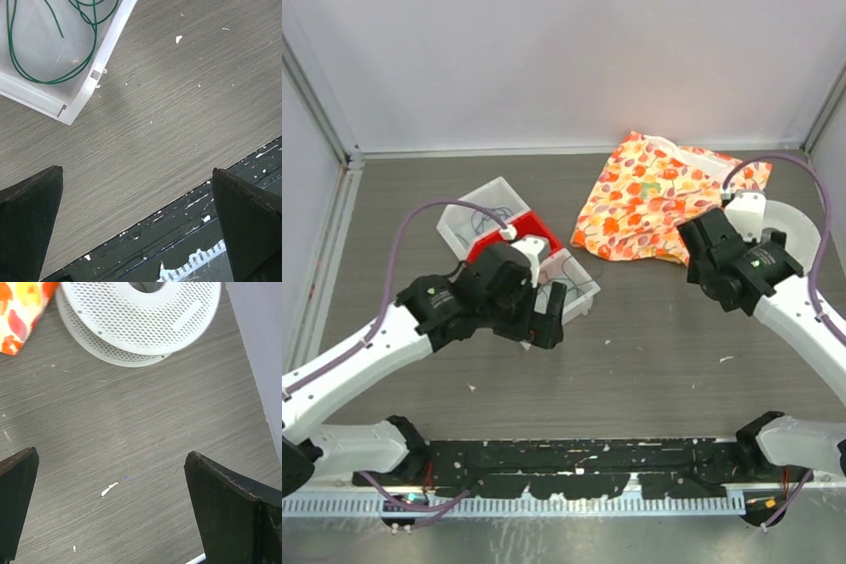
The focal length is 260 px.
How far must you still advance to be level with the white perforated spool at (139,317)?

19.7 centimetres

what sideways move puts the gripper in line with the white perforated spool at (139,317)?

3.2 centimetres right

